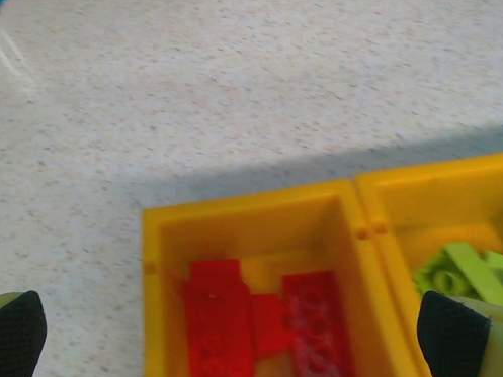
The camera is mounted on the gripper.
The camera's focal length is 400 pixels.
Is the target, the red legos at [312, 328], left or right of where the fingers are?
Easy: right.
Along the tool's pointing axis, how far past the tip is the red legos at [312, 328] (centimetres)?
Something like 10.0 centimetres.
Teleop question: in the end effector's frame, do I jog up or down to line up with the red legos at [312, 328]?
For pointing at the red legos at [312, 328], the required vertical shift in the tool frame is down.
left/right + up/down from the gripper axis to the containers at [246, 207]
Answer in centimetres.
Move the gripper 0.8 centimetres right and 4.7 centimetres down.
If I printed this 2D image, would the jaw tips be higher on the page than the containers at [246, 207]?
No.
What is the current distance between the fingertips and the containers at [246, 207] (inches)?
5.2 inches from the fingertips.
